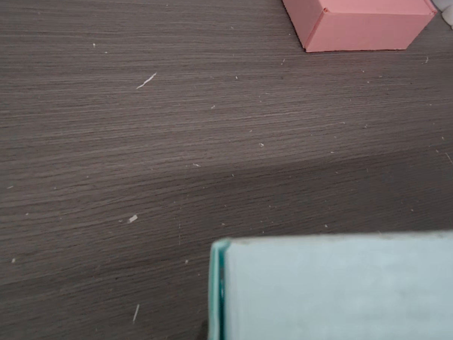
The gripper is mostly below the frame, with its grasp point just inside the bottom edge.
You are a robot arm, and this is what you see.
offset from gripper axis to the pink cardboard box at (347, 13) = 125 mm right, 124 mm up
depth reading for the pink cardboard box = 247 mm
